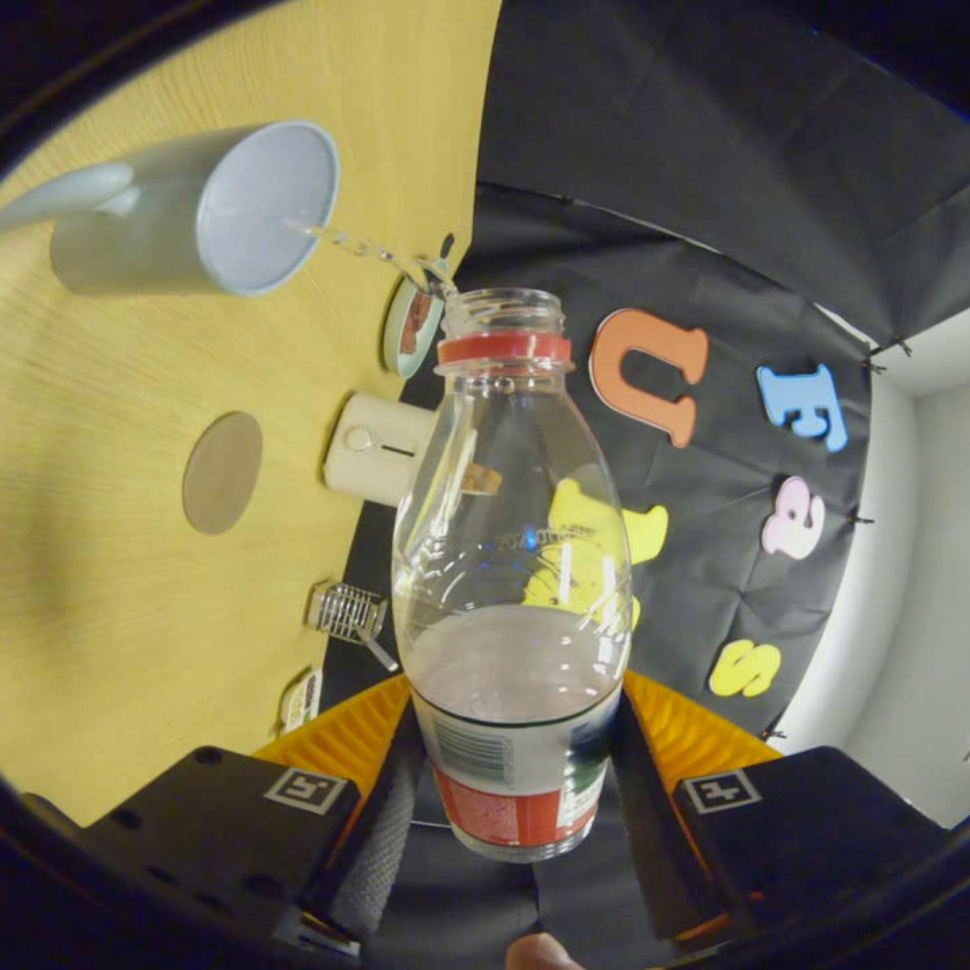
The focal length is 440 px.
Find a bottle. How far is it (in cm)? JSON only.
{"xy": [507, 550], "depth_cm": 9.1}
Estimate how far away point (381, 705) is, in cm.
11.2
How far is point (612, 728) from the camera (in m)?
0.109
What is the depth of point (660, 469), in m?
0.946
